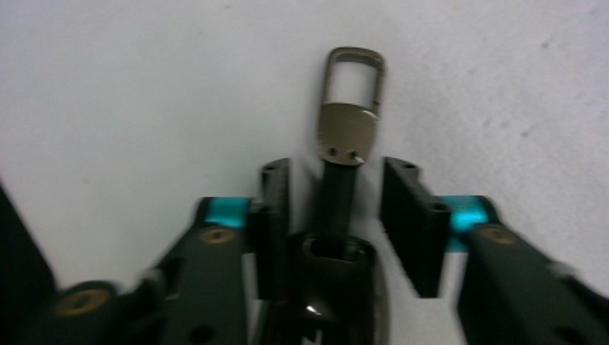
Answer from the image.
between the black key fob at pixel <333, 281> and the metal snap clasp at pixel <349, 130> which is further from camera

The metal snap clasp sits farther back.

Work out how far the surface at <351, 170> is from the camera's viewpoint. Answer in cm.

The camera is 9.5 cm from the surface at <351, 170>.

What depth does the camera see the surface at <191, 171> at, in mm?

Roughly 118 mm.

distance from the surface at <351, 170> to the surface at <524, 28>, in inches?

That's roughly 3.4 in.

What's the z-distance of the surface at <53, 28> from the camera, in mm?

Approximately 126 mm.

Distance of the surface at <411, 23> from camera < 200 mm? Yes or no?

Yes

